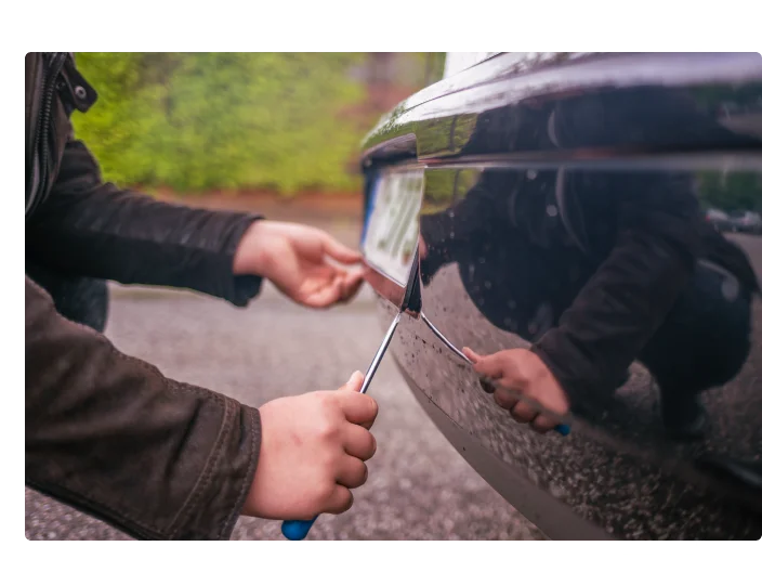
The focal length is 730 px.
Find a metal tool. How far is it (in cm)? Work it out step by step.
Position in the image: (404, 308)
Edge pixels: (291, 540), (417, 254)
Apparent size = √((417 - 291)² + (540 - 254)²) = 313 px
Real size ≈ 25.1 cm
Distance from the camera = focal length · real size / apparent size = 730 · 25.1 / 313 = 58.5 cm
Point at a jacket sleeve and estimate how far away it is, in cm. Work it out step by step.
Position in the image: (126, 433)
Edge pixels: (17, 351), (236, 516)
Apparent size = √((236 - 17)² + (516 - 351)²) = 274 px
Real size ≈ 19.4 cm
Distance from the camera = focal length · real size / apparent size = 730 · 19.4 / 274 = 51.7 cm
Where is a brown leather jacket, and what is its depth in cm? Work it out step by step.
Position in the image: (81, 373)
Edge pixels: (47, 52), (168, 542)
Apparent size = √((168 - 47)² + (542 - 52)²) = 505 px
Real size ≈ 36.4 cm
Distance from the camera = focal length · real size / apparent size = 730 · 36.4 / 505 = 52.6 cm
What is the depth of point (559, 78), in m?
0.441
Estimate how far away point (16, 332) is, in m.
0.508
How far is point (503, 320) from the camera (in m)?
0.498
